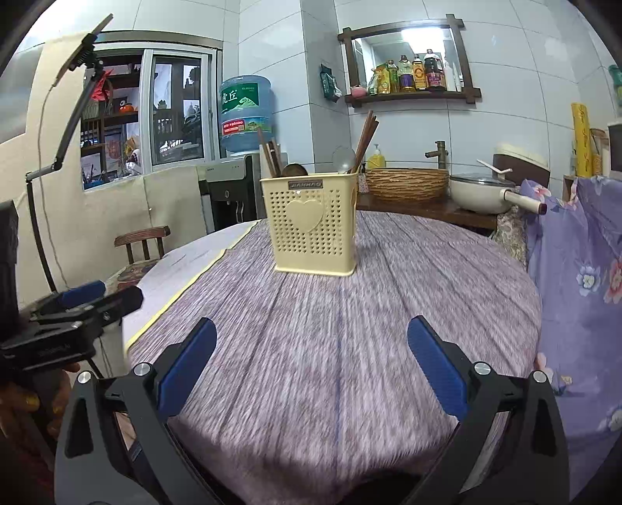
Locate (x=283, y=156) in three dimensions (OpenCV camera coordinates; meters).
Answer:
(-0.136, -0.478, 1.121)

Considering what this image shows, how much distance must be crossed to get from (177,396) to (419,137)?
4.492 feet

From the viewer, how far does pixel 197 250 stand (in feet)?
1.734

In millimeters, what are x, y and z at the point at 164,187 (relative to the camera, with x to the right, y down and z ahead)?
(-694, -308, 950)

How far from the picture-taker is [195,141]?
1.093m

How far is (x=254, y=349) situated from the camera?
228 millimetres

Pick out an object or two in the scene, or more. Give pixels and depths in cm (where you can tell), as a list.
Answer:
- woven basket (406, 182): 83.3 cm
- wooden spoon bowl (293, 170): 38.3 cm
- metal ladle (344, 159)
- cream lidded pan (480, 192): 64.3 cm
- water dispenser bottle (246, 112)

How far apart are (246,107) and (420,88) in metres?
0.863

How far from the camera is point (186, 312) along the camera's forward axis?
11.54 inches

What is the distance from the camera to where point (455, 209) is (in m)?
0.789

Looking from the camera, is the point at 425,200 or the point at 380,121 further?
the point at 380,121

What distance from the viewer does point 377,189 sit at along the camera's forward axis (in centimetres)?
94.0

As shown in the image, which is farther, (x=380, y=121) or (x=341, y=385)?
(x=380, y=121)

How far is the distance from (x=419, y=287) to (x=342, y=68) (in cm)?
142.6

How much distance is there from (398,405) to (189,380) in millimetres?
152

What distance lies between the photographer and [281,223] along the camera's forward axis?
0.370 meters

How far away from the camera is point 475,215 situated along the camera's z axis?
2.262 feet

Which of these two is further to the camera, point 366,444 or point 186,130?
point 186,130
